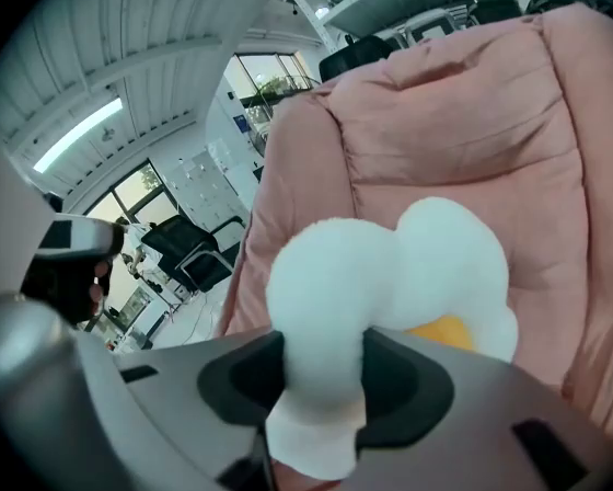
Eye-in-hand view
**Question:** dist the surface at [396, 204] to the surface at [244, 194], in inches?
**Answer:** About 136.1 in, straight-line.

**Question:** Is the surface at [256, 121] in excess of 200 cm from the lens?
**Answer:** yes

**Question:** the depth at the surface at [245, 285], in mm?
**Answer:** Roughly 249 mm from the viewpoint.

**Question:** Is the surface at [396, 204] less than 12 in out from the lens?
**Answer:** yes

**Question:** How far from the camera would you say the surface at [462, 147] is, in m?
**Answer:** The camera is 0.133 m from the surface at [462, 147].

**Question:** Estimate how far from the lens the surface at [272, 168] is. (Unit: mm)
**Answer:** I'd say 276 mm.

